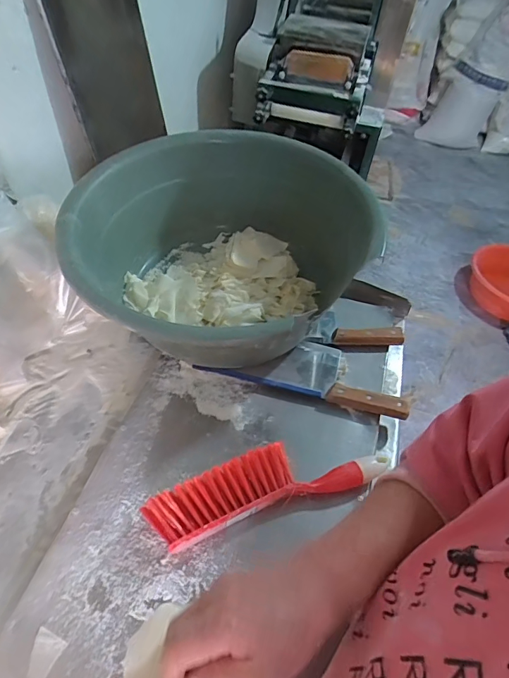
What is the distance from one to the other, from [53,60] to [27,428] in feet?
2.44

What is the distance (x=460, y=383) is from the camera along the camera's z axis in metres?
1.76

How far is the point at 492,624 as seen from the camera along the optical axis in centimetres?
21.1

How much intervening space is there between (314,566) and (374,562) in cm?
4.5

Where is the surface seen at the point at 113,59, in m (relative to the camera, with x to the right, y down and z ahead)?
(-0.417, -0.825, 1.242)

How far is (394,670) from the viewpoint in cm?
25.2

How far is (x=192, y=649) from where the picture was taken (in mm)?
267

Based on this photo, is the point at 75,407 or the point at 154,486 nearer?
the point at 154,486

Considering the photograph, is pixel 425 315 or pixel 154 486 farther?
pixel 425 315

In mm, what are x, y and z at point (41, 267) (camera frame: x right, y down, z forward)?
(-357, -120, 705)

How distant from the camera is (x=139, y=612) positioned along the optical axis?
0.45m

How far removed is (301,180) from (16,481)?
0.65 m

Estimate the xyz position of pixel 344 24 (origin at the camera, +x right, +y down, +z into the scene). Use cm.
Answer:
(35.9, -125.7, 168.1)

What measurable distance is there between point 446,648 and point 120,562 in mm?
375

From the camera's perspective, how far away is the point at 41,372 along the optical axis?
67.2 cm

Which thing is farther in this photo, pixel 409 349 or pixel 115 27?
pixel 409 349

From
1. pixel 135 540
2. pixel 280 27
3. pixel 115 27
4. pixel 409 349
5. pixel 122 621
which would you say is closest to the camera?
pixel 122 621

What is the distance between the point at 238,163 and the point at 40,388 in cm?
51.3

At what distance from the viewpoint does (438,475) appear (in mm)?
342

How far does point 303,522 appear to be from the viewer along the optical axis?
52.6cm

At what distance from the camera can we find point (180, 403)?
2.054 ft

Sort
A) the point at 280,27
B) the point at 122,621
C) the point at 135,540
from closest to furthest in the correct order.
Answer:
1. the point at 122,621
2. the point at 135,540
3. the point at 280,27

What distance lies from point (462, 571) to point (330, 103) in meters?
1.78
